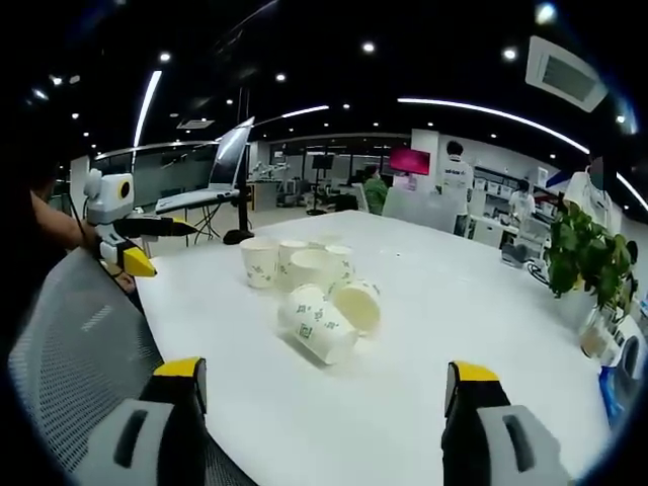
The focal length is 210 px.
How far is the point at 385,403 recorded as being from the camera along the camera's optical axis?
0.609 ft

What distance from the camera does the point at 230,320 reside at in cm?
29.7

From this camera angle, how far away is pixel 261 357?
0.781ft

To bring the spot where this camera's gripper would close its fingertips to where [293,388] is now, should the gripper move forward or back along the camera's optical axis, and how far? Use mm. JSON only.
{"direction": "forward", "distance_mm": 74}

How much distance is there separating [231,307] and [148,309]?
168 millimetres

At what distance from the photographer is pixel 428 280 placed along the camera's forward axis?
1.538ft

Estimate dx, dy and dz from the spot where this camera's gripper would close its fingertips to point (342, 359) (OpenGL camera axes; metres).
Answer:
(0.011, -0.069, -0.119)

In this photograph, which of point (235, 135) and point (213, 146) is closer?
point (235, 135)

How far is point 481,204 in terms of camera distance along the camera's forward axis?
2300 millimetres

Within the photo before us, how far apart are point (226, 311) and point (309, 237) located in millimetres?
448

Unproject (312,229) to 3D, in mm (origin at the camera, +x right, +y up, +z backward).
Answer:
(-48, 122, -825)

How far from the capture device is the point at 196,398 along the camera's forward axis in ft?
0.21

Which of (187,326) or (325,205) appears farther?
(325,205)

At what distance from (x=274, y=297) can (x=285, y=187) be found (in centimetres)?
540.1

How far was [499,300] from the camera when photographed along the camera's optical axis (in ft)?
1.27

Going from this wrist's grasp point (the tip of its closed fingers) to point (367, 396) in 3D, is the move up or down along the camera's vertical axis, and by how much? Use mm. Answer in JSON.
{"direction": "down", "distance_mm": 92}

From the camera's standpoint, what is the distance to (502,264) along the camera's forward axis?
2.081 ft

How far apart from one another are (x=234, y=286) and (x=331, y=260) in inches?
7.94

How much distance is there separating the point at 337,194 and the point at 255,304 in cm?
497.5

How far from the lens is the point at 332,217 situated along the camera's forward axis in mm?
1087

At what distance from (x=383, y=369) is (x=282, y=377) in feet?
0.40

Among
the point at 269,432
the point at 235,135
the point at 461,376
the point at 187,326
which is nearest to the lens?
the point at 461,376

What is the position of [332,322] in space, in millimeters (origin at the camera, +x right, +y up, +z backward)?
(9, -68, -230)

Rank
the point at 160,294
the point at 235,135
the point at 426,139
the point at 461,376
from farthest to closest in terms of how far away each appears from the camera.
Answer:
the point at 426,139, the point at 235,135, the point at 160,294, the point at 461,376

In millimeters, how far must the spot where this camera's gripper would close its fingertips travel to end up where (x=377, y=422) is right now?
119

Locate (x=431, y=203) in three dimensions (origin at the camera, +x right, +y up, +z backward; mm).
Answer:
(606, 327, -1071)

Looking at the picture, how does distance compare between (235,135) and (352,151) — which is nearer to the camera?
(235,135)
